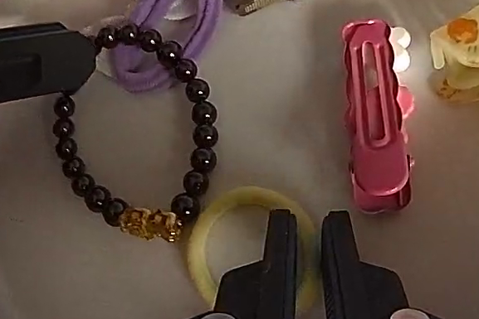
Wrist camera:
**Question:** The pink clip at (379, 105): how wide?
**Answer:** Around 1.7cm.

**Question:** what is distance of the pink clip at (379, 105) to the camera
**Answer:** Around 13.8cm.

